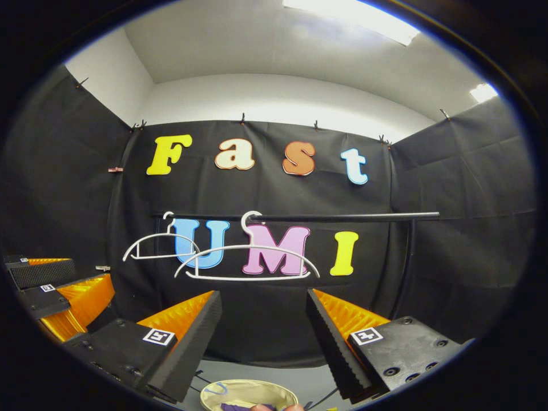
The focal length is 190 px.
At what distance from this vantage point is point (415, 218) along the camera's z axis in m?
0.27

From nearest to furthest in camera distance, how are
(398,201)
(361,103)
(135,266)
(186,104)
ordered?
(135,266), (398,201), (186,104), (361,103)

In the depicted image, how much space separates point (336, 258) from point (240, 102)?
1584mm

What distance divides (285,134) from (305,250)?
801 millimetres

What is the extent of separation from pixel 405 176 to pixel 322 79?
5.257 feet

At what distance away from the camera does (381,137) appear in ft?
3.98

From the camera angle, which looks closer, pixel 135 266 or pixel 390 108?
pixel 135 266

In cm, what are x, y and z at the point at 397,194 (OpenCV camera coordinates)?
(85.3, -8.8, 105.0)

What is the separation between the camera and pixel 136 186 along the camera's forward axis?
0.85 metres

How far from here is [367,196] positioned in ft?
3.46

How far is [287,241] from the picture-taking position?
3.064 feet

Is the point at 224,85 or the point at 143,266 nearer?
the point at 143,266

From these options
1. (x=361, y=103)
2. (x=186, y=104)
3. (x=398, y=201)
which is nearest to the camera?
(x=398, y=201)

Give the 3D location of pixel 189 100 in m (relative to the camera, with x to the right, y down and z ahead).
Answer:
(-0.733, -1.074, 1.252)

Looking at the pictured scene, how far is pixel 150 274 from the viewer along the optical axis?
0.80 meters

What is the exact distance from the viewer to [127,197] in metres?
0.83

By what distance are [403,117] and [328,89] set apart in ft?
3.62

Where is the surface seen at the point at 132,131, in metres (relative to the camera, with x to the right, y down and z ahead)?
(-0.943, -0.580, 0.854)

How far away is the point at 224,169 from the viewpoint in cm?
97.9

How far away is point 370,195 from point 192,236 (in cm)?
109.6

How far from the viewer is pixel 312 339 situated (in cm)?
83.4

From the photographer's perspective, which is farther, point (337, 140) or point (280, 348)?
point (337, 140)

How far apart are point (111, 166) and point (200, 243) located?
79.4cm
